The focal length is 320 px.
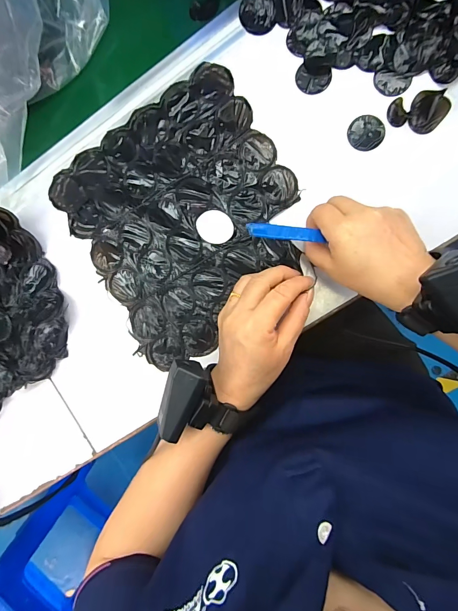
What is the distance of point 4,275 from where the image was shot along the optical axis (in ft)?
1.208

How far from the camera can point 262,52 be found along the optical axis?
33.7 centimetres

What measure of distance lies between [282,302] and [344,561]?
17.1 centimetres

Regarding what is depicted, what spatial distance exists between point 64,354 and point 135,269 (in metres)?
0.137

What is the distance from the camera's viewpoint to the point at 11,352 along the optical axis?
1.238 ft

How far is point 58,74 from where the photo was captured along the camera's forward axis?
349 millimetres

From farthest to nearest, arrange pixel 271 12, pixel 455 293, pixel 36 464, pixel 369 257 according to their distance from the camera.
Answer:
pixel 36 464
pixel 271 12
pixel 369 257
pixel 455 293

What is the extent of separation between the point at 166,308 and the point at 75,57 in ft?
1.024

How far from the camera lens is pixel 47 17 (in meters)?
0.325

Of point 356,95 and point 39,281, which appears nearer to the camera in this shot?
point 356,95

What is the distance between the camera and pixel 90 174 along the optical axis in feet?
1.186

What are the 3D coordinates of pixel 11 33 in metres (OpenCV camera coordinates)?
(-0.201, -0.252, 0.269)

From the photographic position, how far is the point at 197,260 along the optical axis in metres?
0.363

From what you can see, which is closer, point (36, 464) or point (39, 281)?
point (39, 281)

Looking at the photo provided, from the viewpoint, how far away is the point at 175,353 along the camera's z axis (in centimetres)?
37.8

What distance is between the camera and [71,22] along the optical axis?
0.335m

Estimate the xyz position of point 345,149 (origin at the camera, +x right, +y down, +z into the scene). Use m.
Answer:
(0.121, -0.166, 0.344)

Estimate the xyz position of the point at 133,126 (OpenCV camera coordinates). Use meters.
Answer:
(-0.111, -0.206, 0.353)

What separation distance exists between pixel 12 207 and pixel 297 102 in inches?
13.41

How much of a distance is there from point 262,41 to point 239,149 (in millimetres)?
115

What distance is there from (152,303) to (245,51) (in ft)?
0.968

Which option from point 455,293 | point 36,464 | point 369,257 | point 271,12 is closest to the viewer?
point 455,293

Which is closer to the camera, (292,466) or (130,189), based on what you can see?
(292,466)
